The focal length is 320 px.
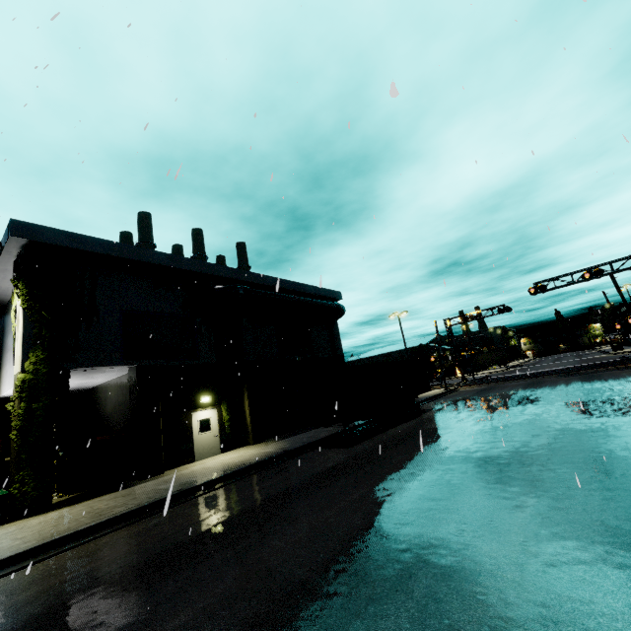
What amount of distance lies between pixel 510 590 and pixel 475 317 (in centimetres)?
4385

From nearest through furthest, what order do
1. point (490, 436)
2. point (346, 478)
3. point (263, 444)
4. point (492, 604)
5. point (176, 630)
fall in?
point (492, 604) → point (176, 630) → point (346, 478) → point (490, 436) → point (263, 444)

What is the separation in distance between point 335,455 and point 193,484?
18.1 ft

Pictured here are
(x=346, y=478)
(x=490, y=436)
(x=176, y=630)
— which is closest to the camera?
(x=176, y=630)

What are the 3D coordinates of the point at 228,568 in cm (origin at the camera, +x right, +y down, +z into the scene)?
(-154, 447, 558)

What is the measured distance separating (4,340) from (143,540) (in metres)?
16.5

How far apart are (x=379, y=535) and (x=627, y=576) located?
133 inches

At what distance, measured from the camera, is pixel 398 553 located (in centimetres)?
511

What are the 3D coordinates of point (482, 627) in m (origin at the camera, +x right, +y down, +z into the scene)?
(1.81, 3.38, 3.42)

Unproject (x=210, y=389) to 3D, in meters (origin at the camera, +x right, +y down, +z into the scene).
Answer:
(-5.83, 4.14, 17.53)

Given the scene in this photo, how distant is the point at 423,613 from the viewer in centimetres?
376

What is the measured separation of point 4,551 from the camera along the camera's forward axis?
7.66 meters

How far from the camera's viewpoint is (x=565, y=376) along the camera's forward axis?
2905 cm

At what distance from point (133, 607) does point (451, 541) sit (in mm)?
5124

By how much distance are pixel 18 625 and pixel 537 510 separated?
8.84 m

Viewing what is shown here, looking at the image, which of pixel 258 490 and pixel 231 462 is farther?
pixel 231 462

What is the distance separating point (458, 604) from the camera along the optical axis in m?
3.80

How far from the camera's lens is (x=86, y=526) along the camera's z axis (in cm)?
840

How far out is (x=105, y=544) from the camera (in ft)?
25.2

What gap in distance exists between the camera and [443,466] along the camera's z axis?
911 cm

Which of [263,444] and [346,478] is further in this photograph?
[263,444]

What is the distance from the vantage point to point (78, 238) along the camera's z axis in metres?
13.5

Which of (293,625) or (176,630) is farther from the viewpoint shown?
(176,630)
